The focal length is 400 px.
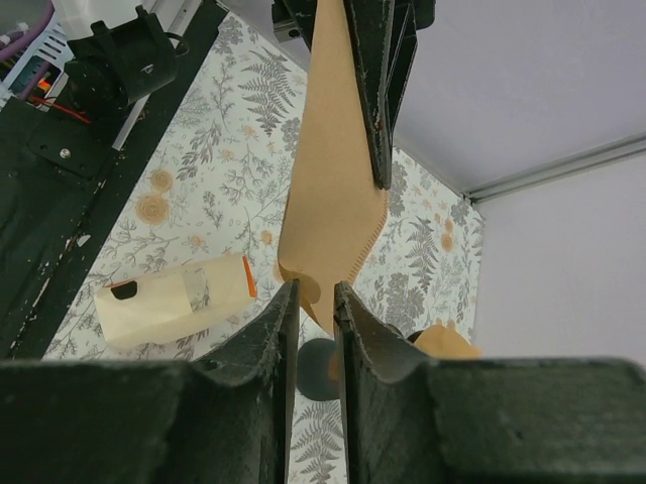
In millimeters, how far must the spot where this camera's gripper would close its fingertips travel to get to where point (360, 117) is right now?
71

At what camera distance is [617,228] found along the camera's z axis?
699 mm

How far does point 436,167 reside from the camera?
0.933 metres

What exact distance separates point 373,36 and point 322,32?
0.021 metres

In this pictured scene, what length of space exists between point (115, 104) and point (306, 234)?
346 mm

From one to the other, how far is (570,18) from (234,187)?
54.0cm

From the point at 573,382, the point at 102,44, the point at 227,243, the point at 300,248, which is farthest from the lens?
the point at 227,243

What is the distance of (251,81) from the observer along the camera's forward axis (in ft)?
2.034

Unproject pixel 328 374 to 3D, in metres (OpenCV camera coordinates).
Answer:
(0.010, 0.182, 0.548)

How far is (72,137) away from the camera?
44.3 cm

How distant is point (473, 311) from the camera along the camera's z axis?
0.855 m

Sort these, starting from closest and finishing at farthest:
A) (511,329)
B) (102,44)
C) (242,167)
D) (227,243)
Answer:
(102,44), (227,243), (242,167), (511,329)

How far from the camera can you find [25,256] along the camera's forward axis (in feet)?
1.329

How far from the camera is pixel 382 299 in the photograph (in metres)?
0.698

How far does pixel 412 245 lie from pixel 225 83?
44.4 cm

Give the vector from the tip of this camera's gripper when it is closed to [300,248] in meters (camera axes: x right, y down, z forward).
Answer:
(-0.006, -0.016, 0.005)

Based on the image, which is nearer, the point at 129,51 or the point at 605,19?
the point at 129,51

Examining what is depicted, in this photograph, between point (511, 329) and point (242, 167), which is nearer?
point (242, 167)

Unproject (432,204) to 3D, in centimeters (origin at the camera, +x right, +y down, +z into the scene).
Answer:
(23.6, -8.3, 83.9)

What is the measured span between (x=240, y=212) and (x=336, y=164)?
43.0cm

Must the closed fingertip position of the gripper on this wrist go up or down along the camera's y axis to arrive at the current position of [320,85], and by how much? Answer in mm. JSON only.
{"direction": "up", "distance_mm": 74}

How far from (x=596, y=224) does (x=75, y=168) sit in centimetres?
84.3

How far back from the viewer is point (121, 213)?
0.471 metres

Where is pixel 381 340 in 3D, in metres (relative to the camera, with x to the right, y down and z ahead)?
(0.014, 0.022, 0.090)

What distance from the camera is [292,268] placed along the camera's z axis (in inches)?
6.09

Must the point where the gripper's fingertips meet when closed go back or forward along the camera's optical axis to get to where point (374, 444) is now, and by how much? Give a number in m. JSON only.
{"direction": "back", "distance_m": 0.091}

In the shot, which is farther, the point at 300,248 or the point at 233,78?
the point at 233,78
